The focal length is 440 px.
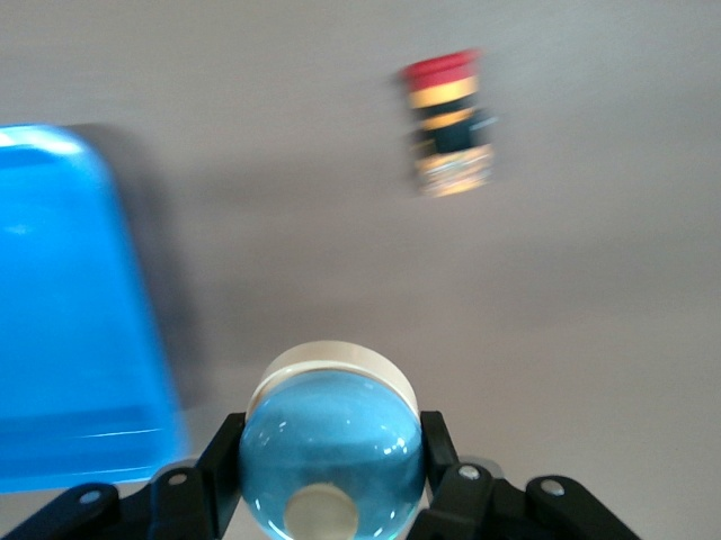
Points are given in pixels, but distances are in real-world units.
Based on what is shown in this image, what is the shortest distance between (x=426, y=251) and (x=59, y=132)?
0.235 metres

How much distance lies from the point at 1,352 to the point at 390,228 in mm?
307

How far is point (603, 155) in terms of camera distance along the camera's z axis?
282 mm

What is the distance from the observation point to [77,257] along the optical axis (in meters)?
0.301

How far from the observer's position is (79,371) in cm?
33.2

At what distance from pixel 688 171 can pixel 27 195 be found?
43.9 cm

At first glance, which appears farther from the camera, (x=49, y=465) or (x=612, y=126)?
(x=49, y=465)

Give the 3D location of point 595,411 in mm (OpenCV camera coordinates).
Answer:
(187, 112, 348)

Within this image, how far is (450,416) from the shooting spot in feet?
1.147

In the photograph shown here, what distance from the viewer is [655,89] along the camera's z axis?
26.9 cm

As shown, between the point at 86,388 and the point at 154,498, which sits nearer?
the point at 154,498

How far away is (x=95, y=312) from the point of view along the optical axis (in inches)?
12.42

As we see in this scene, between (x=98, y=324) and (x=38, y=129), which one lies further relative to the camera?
(x=98, y=324)

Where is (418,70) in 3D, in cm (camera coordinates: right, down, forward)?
(3.1, -11.3, 24.3)

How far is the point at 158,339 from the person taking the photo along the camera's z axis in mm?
325

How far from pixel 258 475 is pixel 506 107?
0.250 meters

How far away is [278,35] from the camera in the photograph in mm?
258
